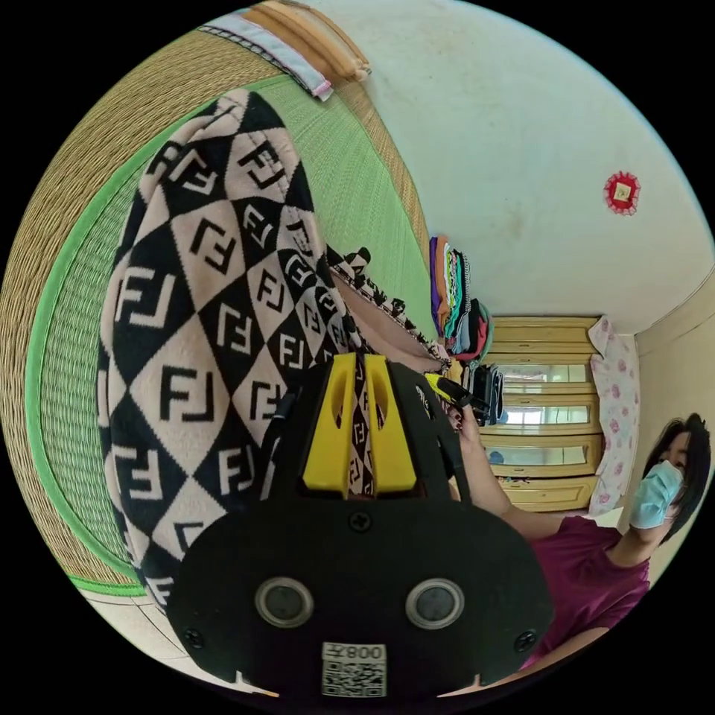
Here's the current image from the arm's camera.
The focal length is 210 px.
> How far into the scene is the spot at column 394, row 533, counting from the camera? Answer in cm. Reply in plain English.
Relative to the camera, the spot at column 394, row 533 sits at a depth of 4.4 cm.
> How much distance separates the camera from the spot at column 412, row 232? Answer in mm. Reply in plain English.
The spot at column 412, row 232 lies at roughly 693 mm from the camera.
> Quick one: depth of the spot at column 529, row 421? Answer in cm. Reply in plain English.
In this image, the depth of the spot at column 529, row 421 is roughly 158.4 cm.
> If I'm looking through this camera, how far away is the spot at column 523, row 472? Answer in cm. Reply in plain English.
The estimated depth of the spot at column 523, row 472 from the camera is 146.7 cm.
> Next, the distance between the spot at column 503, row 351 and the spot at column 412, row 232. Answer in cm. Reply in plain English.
The distance separating the spot at column 503, row 351 and the spot at column 412, row 232 is roughly 168.5 cm.
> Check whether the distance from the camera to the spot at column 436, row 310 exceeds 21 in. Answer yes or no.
Yes
